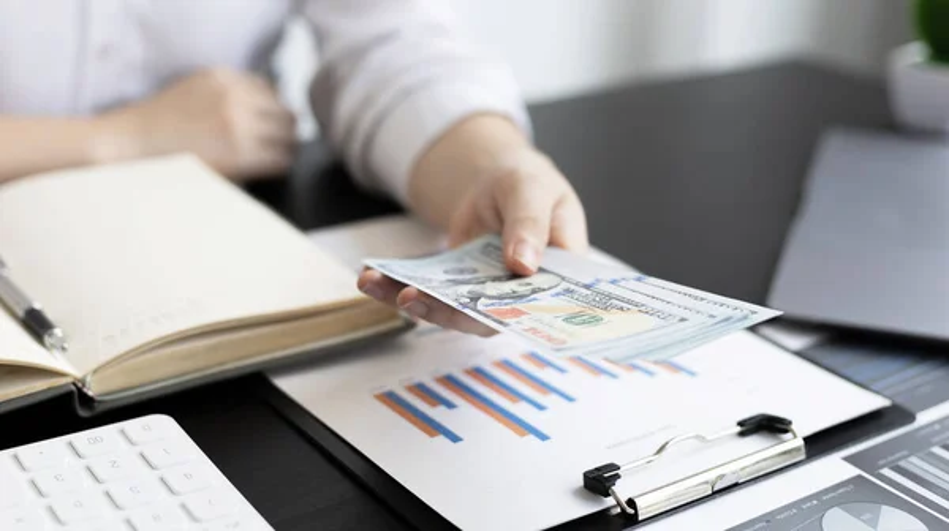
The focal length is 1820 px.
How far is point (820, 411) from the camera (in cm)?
67.6
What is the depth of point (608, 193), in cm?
92.7
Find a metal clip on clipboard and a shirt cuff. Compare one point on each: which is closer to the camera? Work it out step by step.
Metal clip on clipboard: pixel (704, 478), depth ≈ 62.3 cm
Shirt cuff: pixel (431, 127), depth ≈ 88.5 cm
Compare the depths: 62.3 < 88.5
Closer to the camera: metal clip on clipboard
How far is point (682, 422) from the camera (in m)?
0.665
